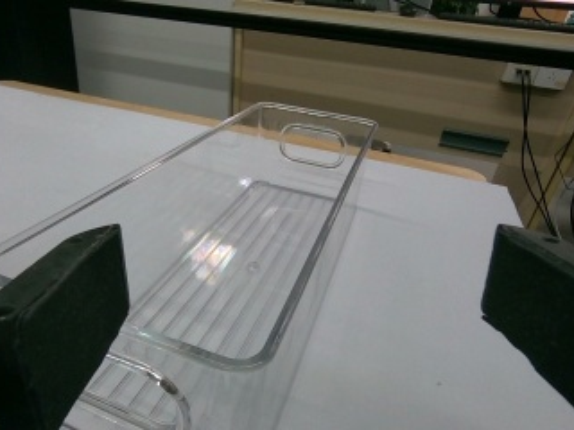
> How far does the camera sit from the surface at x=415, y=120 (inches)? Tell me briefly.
About 55.5 inches from the camera.
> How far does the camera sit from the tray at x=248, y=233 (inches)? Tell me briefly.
About 11.0 inches from the camera.
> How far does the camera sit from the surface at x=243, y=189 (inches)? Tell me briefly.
About 13.3 inches from the camera.
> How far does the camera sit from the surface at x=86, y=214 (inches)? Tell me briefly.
About 6.1 inches from the camera.
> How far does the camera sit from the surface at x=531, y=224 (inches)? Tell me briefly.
About 57.0 inches from the camera.
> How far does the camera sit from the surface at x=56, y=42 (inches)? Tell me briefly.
About 56.0 inches from the camera.
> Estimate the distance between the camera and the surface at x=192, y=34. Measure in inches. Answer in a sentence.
The depth is 58.6 inches.
